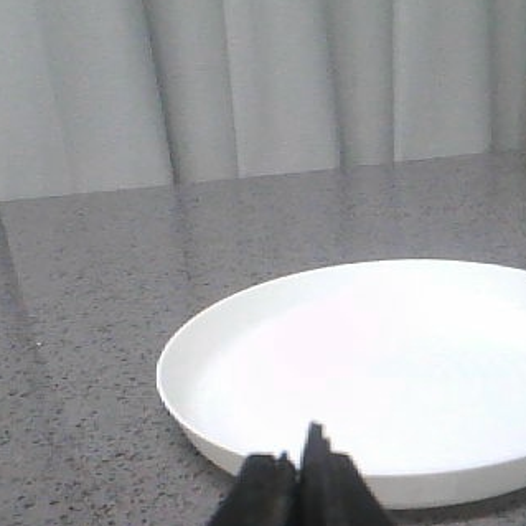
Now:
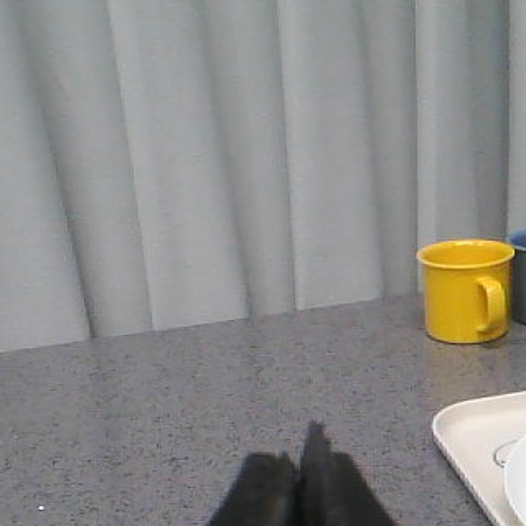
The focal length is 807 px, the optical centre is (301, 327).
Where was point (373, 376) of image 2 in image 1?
[480, 211]
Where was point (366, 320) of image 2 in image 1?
[472, 169]
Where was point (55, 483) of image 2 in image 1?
[129, 290]
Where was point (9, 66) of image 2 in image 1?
out of view
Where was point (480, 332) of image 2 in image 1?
out of view
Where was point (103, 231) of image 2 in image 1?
[189, 66]
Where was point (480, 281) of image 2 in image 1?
out of view
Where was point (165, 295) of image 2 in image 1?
[253, 140]
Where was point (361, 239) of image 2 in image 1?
[470, 82]
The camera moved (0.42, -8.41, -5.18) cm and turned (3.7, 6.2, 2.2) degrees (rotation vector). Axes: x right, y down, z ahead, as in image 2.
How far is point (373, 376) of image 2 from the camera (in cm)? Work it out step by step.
In image 1: (480, 211)
Lens distortion: small
Without the rotation = (480, 211) rotated by (-3.7, -6.2, -2.2) degrees = (386, 260)
Parallax in y = 260 - 376 = -116 px
Pixels from centre = 260 - 327 = -67 px
Depth = (focal length * move down - pixels from centre * move ahead) / parallax = (807 * (-8.41) - (-67) * (-5.18)) / (-116) = (-6786.87 - 347.06) / (-116) = -7133.93 / (-116) = 61.5 cm
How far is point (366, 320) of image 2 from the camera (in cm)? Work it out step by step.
In image 1: (472, 169)
Lens distortion: small
Without the rotation = (472, 169) rotated by (-3.7, -6.2, -2.2) degrees = (376, 220)
Parallax in y = 220 - 320 = -100 px
Pixels from centre = 220 - 327 = -107 px
Depth = (focal length * move down - pixels from centre * move ahead) / parallax = (807 * (-8.41) - (-107) * (-5.18)) / (-100) = (-6786.87 - 554.26) / (-100) = -7341.13 / (-100) = 73.4 cm
